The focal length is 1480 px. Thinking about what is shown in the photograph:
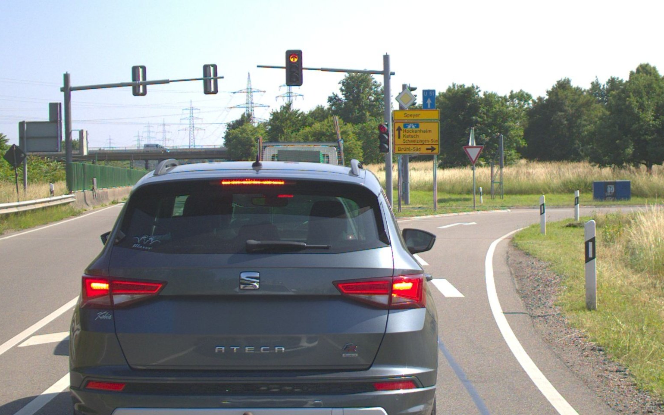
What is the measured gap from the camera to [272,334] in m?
6.65

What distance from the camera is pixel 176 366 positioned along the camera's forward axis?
658cm

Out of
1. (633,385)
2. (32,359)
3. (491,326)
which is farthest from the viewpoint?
(491,326)

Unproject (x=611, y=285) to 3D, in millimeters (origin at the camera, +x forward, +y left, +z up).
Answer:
(19534, -3703, -1035)

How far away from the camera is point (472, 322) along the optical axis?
1576 centimetres

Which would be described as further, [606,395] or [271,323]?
[606,395]

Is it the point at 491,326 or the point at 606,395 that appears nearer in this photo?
the point at 606,395

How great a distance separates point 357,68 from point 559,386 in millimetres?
47162

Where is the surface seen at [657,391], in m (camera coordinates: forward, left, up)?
(10.75, -2.37, -1.33)

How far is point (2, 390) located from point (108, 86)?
58295mm

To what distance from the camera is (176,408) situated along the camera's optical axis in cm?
663

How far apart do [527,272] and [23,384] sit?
1470 centimetres

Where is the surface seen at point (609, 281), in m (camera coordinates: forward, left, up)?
(20.49, -3.86, -1.03)

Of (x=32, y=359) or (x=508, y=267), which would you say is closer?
(x=32, y=359)

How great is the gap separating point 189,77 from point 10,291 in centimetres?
4935

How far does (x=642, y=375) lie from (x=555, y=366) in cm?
81

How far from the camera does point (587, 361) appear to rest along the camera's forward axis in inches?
512

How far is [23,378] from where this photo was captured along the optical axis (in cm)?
1121

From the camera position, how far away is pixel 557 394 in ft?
34.7

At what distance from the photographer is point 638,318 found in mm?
15890

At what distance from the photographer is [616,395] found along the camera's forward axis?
427 inches

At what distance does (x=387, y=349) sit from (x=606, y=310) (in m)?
10.9

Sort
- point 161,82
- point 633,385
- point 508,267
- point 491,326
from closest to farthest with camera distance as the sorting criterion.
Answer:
point 633,385 < point 491,326 < point 508,267 < point 161,82
